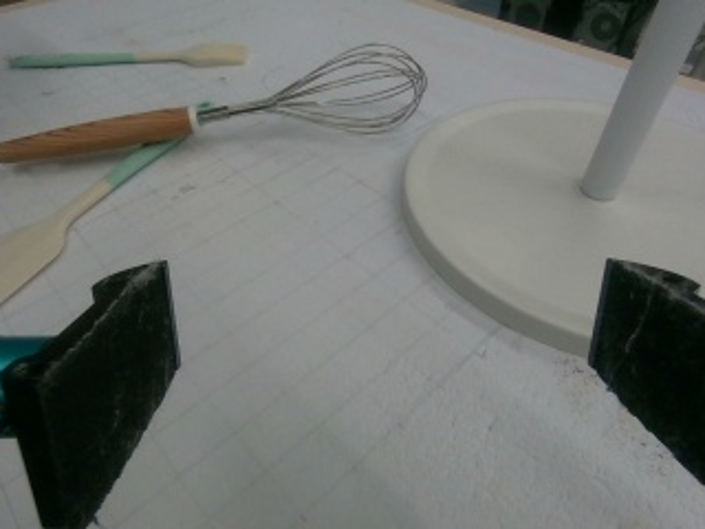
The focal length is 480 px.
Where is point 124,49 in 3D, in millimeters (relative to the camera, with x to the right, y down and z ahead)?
(-208, -196, 426)

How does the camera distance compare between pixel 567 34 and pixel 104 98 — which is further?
pixel 567 34

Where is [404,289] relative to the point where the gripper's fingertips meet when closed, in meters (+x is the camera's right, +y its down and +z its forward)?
(0.020, 0.006, 0.115)

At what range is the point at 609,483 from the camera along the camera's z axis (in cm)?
16.7

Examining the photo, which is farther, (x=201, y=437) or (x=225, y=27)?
(x=225, y=27)

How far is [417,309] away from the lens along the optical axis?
0.720ft

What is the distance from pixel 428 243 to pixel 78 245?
0.183 meters

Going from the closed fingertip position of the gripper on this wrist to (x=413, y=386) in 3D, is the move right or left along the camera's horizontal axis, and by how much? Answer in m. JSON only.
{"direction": "right", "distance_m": 0.020}

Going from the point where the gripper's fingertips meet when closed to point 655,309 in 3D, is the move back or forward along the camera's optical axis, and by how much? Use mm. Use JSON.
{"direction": "back", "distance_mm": 30}

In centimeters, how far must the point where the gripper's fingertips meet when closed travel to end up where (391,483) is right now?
8.8

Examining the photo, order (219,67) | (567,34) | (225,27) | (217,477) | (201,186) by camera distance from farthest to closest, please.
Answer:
(567,34) → (225,27) → (219,67) → (201,186) → (217,477)

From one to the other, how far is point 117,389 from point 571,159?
27.8cm

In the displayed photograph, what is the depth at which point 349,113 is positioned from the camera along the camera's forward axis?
1.127 feet

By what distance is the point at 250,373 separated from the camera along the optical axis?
19.5 centimetres

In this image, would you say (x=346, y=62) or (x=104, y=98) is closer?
(x=104, y=98)

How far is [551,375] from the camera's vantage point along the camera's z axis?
0.643 ft

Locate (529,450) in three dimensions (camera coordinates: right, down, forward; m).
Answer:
(0.064, 0.067, 0.175)

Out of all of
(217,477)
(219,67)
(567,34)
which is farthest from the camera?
(567,34)

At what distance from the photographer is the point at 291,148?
1.022ft

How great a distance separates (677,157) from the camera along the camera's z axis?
282 millimetres

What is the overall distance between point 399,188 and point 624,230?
11.8 centimetres

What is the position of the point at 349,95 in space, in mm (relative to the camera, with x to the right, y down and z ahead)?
(-3, -128, 363)

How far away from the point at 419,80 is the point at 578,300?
0.235 m

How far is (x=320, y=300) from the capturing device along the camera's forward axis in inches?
8.75

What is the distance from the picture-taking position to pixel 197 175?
291 mm

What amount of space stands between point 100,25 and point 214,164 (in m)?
0.297

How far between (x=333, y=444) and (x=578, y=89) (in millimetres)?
330
